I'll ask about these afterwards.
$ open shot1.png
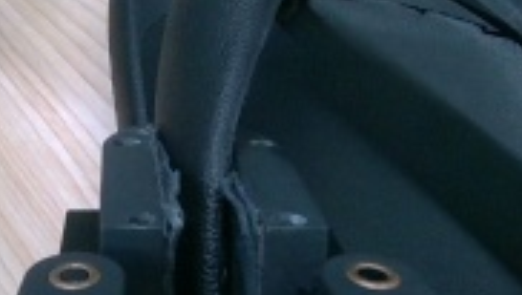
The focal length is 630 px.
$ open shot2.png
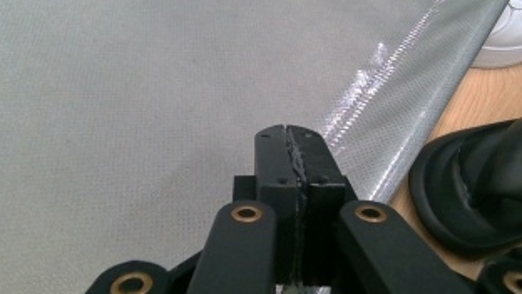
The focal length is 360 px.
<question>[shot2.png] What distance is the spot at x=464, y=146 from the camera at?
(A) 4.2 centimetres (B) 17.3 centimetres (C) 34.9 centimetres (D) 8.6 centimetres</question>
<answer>C</answer>
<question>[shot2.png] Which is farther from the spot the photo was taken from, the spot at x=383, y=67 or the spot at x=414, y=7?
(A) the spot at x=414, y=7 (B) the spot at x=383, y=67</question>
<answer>A</answer>
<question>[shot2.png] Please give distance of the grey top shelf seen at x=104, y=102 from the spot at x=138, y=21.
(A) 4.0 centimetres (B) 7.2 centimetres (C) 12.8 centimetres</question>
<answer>A</answer>
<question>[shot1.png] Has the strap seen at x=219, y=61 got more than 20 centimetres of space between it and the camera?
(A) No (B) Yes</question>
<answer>A</answer>
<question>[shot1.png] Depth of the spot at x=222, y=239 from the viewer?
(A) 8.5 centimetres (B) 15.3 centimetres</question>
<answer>A</answer>
